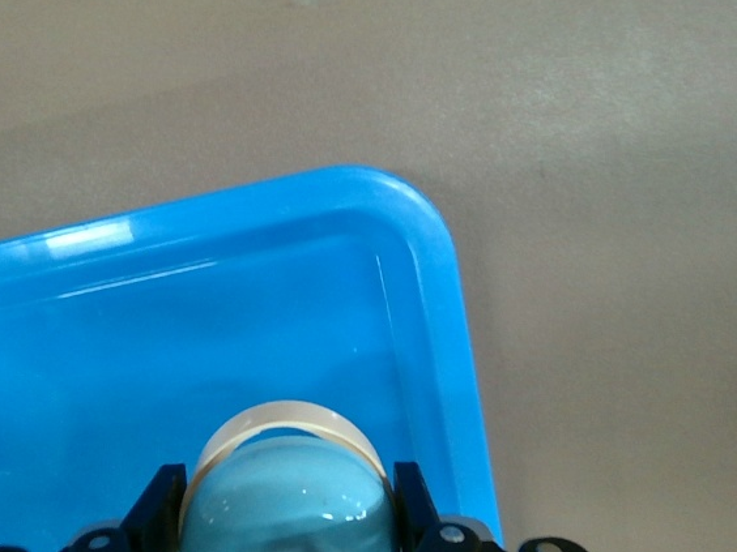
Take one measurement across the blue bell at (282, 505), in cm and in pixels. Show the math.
Real size ≈ 5.5 cm
Opposite edges: (182, 505), (395, 505)
Size in the image = 395 - 182 = 213 px
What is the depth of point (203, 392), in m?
0.208
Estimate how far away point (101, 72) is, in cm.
18.7
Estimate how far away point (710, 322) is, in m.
0.197
